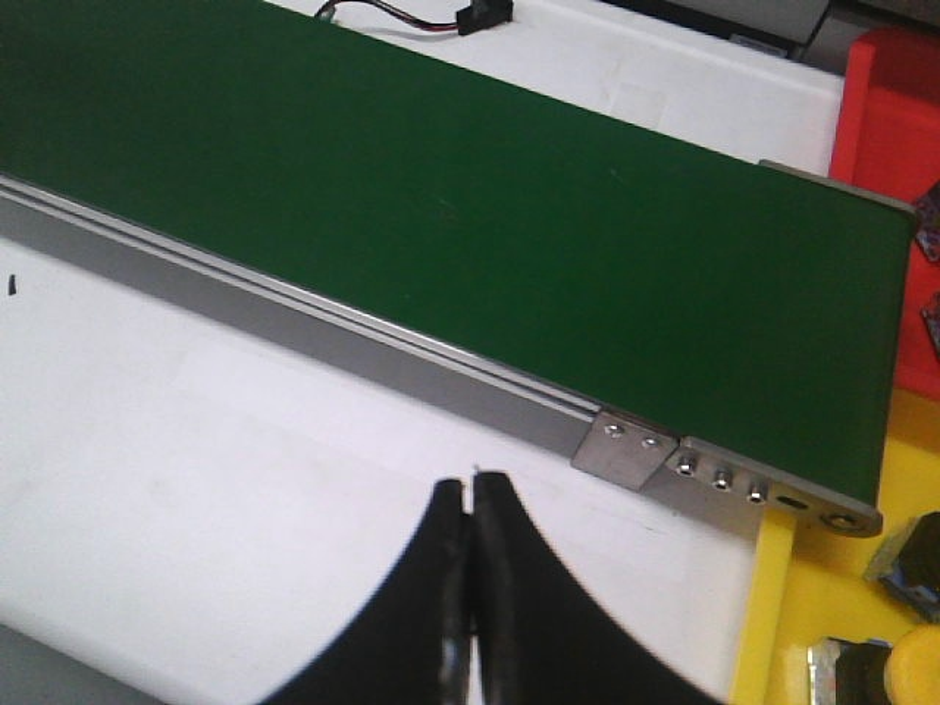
Aligning the TCP with the red tray at <886, 153> requires a shift to the right.
For a straight-on approach to the yellow button at <912, 669>, shift the end effector 14.6 centimeters right and 11.9 centimeters down.
The gripper's vertical error to the red tray at <886, 153>, expressed in its own frame, is 1.8 centimeters up.
For the fingertips to be even with the yellow button at <912, 669>, the arm must advance 9.2 centimeters.
